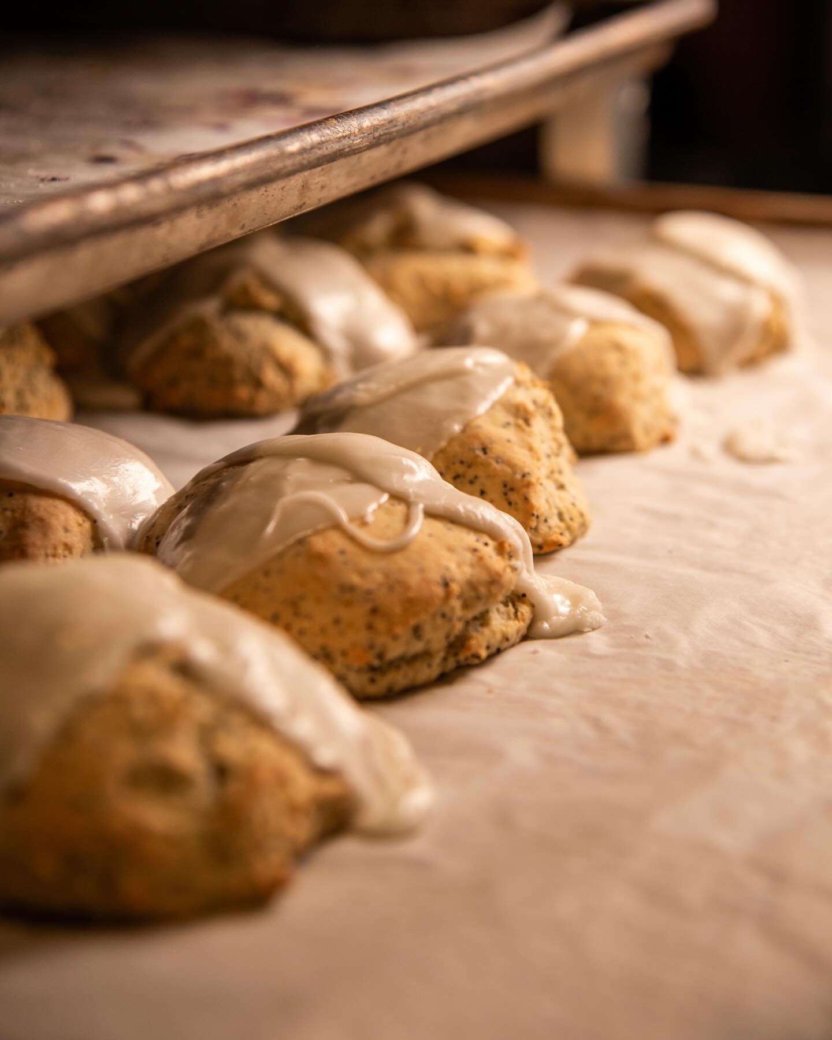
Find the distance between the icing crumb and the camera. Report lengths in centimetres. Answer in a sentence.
The camera is 58.5 centimetres from the icing crumb.

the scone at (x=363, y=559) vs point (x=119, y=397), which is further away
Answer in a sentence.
Point (x=119, y=397), it's more distant.

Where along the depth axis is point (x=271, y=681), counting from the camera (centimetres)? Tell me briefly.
Depth: 37.6 centimetres.

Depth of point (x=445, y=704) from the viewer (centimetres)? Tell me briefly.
Looks like 42.6 centimetres.

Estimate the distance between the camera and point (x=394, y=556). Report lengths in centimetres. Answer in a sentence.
I'd estimate 42.0 centimetres.

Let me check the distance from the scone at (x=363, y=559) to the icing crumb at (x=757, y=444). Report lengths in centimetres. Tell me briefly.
Roughly 21.0 centimetres.

